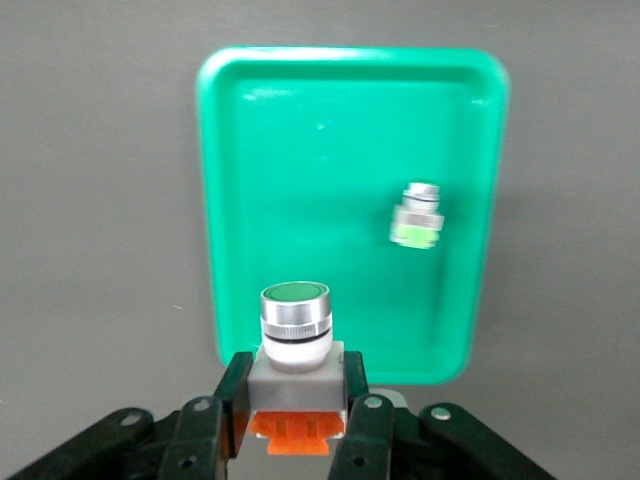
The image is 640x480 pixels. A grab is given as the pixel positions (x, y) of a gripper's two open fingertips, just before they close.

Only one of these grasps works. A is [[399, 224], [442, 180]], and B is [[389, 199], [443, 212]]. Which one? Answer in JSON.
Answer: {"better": "B", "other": "finger_hits_object"}

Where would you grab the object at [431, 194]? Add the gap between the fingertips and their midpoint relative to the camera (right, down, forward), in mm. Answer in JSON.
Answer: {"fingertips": [[385, 206], [444, 215]], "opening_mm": 59, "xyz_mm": [90, -32, 377]}

